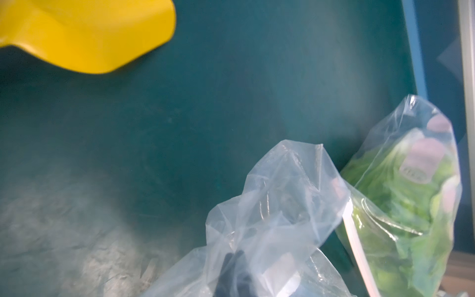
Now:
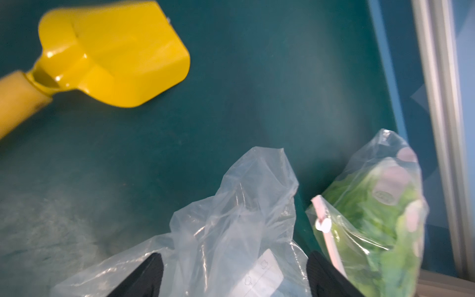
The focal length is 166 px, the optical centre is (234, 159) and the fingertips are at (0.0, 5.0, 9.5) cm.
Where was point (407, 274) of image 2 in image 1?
[439, 260]
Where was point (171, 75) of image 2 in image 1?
[152, 32]
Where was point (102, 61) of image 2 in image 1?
[45, 4]
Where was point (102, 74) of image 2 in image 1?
[46, 22]
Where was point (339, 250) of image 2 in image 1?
[361, 236]
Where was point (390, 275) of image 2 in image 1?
[421, 262]
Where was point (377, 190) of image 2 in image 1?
[405, 167]
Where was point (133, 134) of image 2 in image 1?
[110, 110]
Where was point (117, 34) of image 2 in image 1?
out of view
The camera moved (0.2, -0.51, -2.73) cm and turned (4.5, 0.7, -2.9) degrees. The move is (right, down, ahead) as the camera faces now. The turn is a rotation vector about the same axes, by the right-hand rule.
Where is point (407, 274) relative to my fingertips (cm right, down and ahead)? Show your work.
Same point in image 1: (439, 260)
Lens distortion: small
With the camera's turn undone = (439, 260) rotated by (-4.5, -0.7, 2.9) degrees = (439, 288)
Parallax in x = 439 - 407 = 32 px
Pixels from centre = 439 - 234 = 205 px
Depth = (focal length * move right - pixels from centre * move ahead) / parallax = (166 * 0.2 - 205 * (-2.73)) / 32 = (33.2 - (-559.65)) / 32 = 592.85 / 32 = 18.5 cm
Right of the camera: about 19.5 cm
Down from the camera: about 11.9 cm
Offset = (right, down, depth) - fingertips = (19.5, 11.9, 18.5) - (0.0, 5.0, 9.5) = (19.5, 6.9, 9.0) cm
Between the fingers? no
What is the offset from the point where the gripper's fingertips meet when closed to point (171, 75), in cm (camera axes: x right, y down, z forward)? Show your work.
Same point in image 1: (152, 32)
Lens distortion: small
With the camera's turn undone = (152, 32) rotated by (-4.5, -0.7, 2.9) degrees = (160, 47)
Parallax in y = 47 - 75 = -28 px
Pixels from centre = 47 - 159 = -112 px
Depth = (focal length * move down - pixels from centre * move ahead) / parallax = (166 * (-0.51) - (-112) * (-2.73)) / (-28) = (-84.66 - 305.76) / (-28) = -390.42 / (-28) = 13.9 cm
Right of the camera: about -5.3 cm
Down from the camera: about -6.7 cm
Offset = (right, down, depth) - fingertips = (-5.3, -6.7, 13.9) - (0.0, 5.0, 9.5) = (-5.3, -11.7, 4.4) cm
Between the fingers? no
